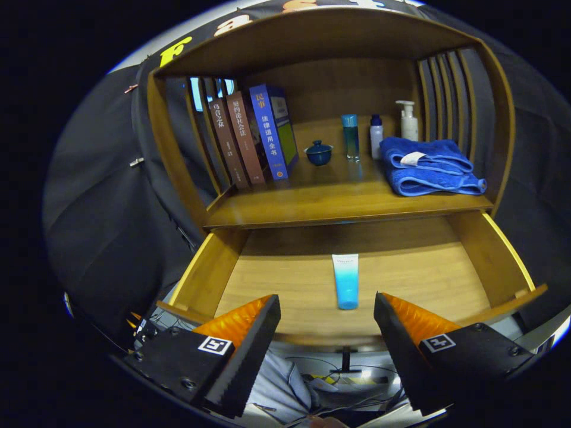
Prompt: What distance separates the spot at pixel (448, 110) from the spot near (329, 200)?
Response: Around 37.1 centimeters.

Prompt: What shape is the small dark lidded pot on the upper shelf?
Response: It is rounded, like a small bowl with a domed lid.

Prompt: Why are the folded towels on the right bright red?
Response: They aren't red; they're blue.

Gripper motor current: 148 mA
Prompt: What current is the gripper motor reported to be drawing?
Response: The gripper motor is drawing 148 mA.

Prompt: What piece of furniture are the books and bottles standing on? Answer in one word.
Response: Shelf

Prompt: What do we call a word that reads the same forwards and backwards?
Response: A palindrome

